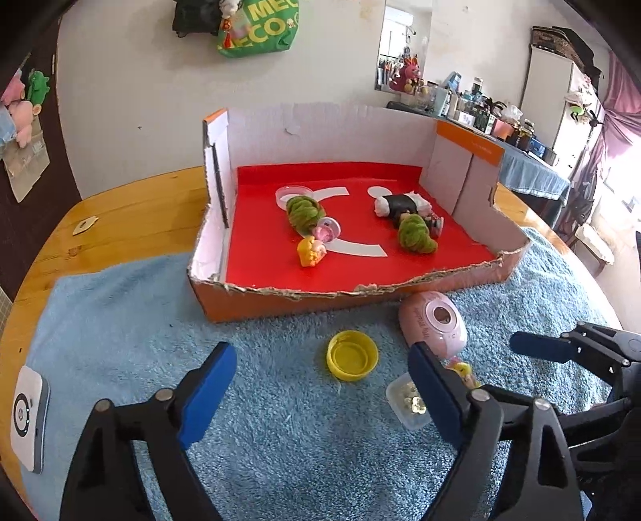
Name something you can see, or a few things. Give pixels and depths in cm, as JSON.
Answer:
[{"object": "cardboard box", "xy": [400, 291], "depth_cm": 14.3}, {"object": "pink gadget", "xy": [434, 325], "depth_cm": 14.2}, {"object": "black-wrapped roll", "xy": [400, 203], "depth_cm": 24.2}, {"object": "yellow lid", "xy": [352, 355], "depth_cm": 14.3}, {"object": "blue towel", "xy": [281, 421], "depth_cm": 11.6}]

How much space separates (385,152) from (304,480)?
0.340 meters

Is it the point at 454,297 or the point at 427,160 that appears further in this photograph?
the point at 427,160

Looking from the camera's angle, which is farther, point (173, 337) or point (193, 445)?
point (173, 337)

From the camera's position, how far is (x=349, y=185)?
29.6cm

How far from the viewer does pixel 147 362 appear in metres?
0.127

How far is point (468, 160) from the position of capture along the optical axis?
222 mm

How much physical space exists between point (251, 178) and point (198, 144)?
1033 millimetres

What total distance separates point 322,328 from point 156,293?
134mm

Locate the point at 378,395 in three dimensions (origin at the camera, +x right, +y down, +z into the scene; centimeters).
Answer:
(3.4, 6.9, 12.9)

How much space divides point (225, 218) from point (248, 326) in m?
0.119

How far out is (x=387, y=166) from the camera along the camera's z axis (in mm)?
298

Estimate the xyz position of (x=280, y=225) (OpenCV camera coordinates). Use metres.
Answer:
(-0.038, -0.050, 0.227)

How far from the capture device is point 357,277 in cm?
18.4

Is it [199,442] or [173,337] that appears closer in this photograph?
[199,442]

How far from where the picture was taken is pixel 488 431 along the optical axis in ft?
0.160

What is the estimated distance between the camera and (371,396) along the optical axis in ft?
0.423

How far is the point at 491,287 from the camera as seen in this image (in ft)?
0.633
